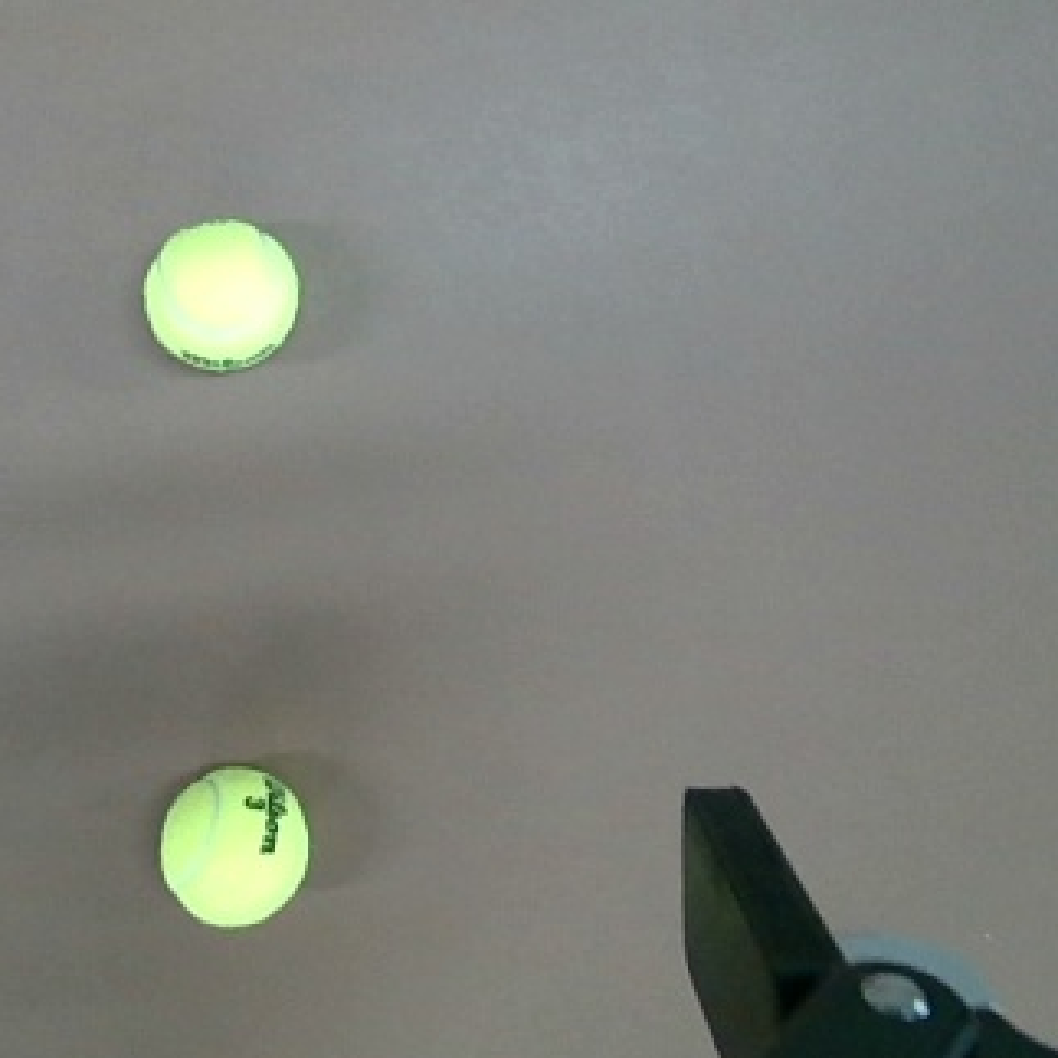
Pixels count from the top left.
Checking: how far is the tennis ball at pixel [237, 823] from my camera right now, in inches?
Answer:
21.9 in
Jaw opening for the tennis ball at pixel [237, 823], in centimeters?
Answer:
6.4 cm
